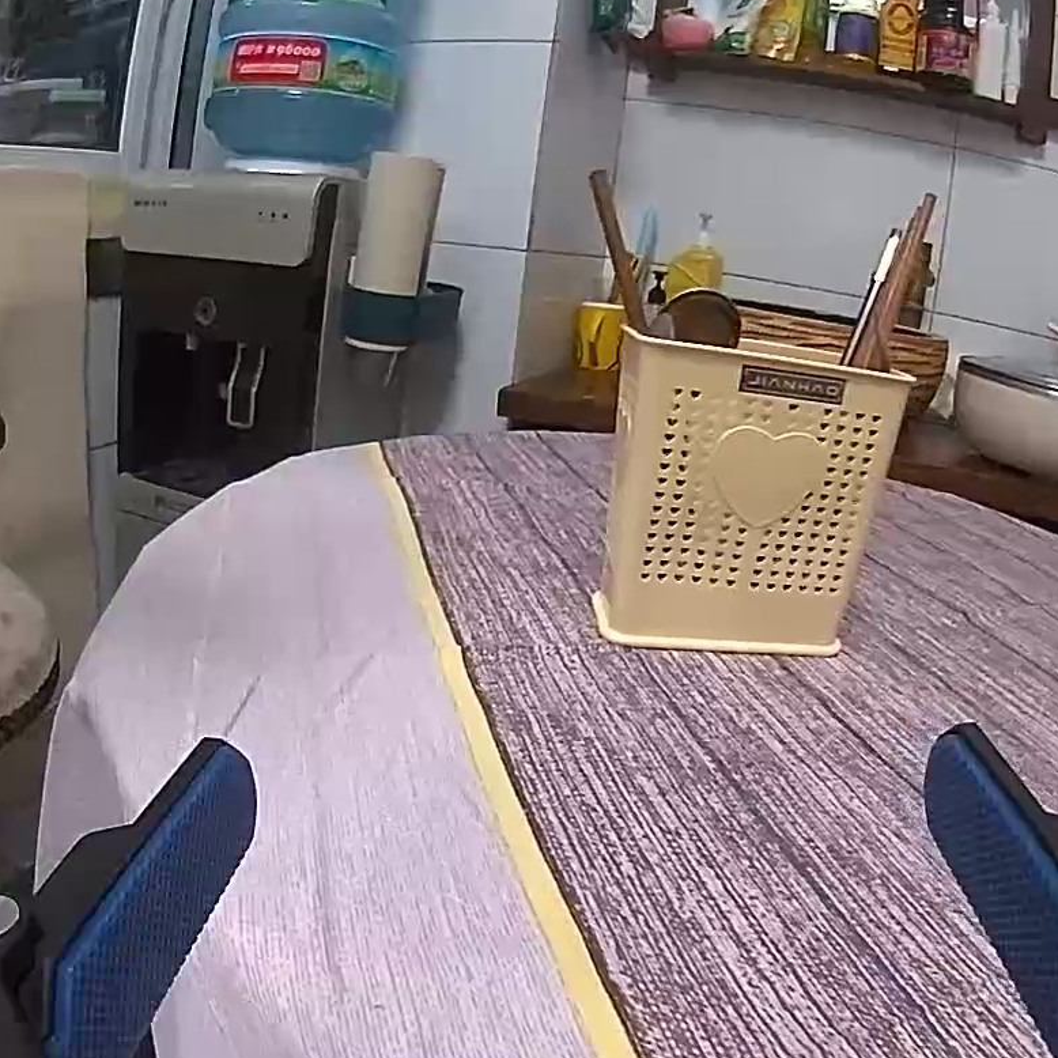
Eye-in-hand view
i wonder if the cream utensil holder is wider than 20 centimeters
no
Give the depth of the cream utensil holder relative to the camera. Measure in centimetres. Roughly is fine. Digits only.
40
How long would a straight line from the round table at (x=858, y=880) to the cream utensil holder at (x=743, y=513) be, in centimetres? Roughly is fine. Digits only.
19
